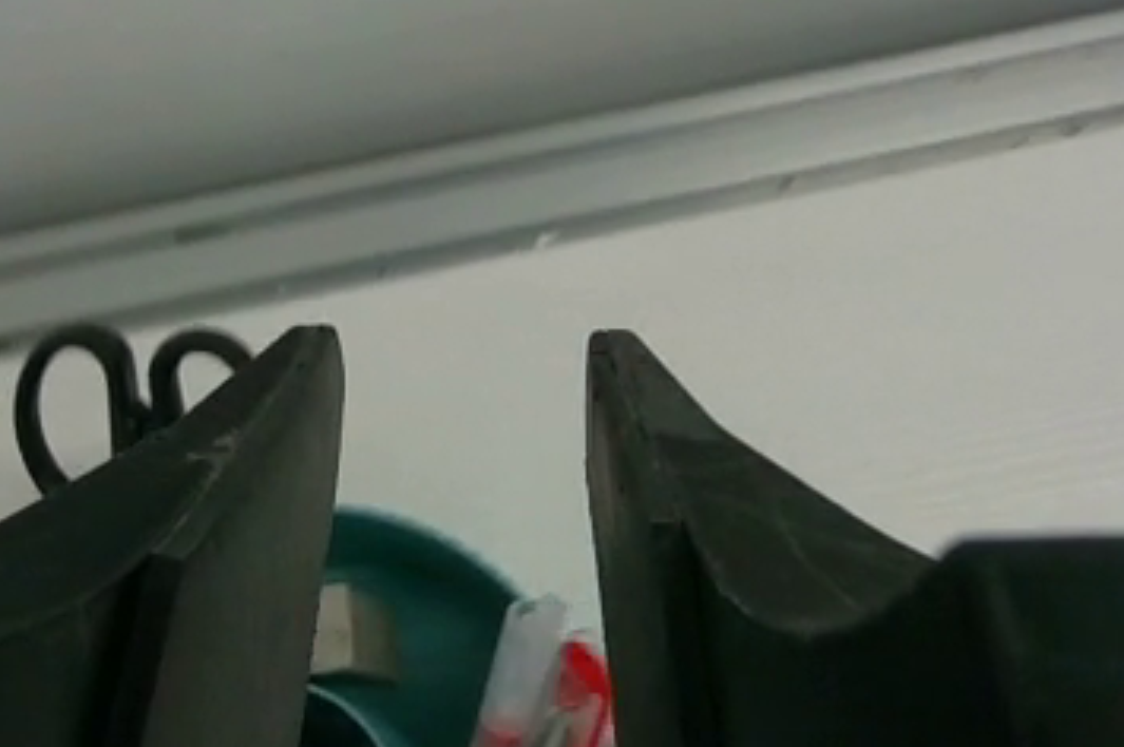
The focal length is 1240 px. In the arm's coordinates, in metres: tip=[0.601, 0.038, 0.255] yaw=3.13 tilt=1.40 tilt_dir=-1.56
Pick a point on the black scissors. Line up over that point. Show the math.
Black scissors: at (163, 387)
Going straight down, the gripper lands at: (568, 681)
Error right in the picture ≈ -0.086 m
Error up in the picture ≈ 0.045 m
Picture right, in the arm's axes = (cos(yaw), sin(yaw)) = (cos(3.13), sin(3.13)) = (-1.000, 0.012)
Picture up, in the arm's axes = (-sin(yaw), cos(yaw)) = (-0.012, -1.000)
Move = error right × picture right + error up × picture up = -0.086 × (-1.000, 0.012) + 0.045 × (-0.012, -1.000) = (0.085, -0.046) m
Target = tip + move = (0.601, 0.038) + (0.085, -0.046) = (0.686, -0.008) m
Length of the move = √(0.085² + (-0.046)²) = 0.097 m
Lined up to begin with (within 0.02 m)? 0.097 ≥ 0.02, so no
